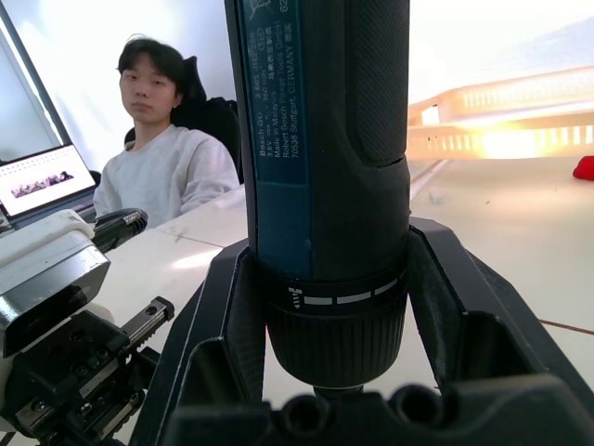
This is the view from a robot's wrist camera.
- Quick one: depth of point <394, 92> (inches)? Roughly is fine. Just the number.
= 3
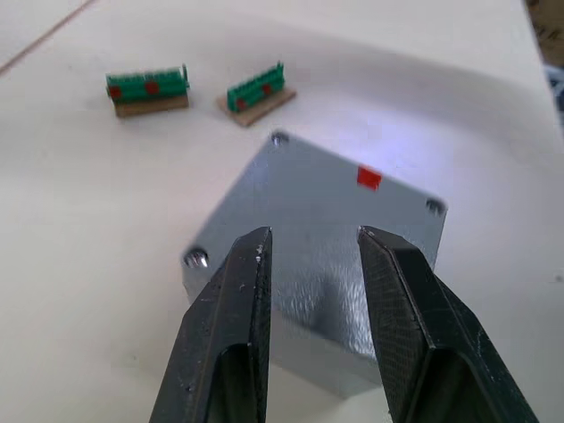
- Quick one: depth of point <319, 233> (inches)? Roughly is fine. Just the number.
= 5
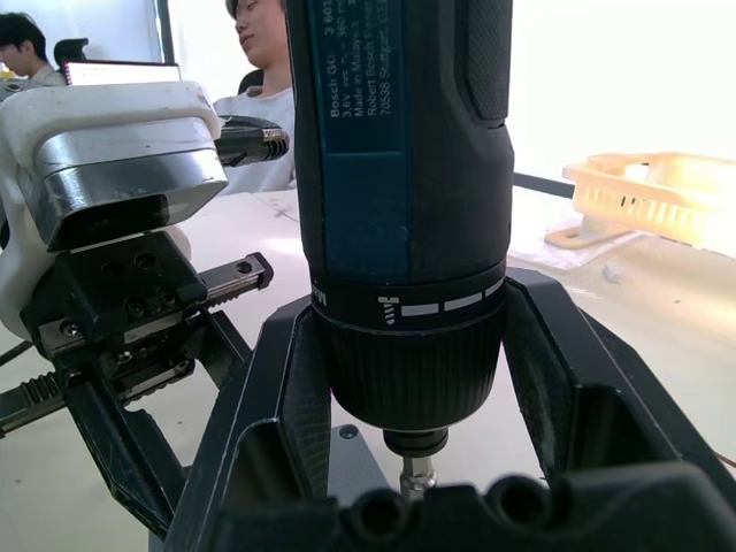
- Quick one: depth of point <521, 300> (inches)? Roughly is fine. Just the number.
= 3
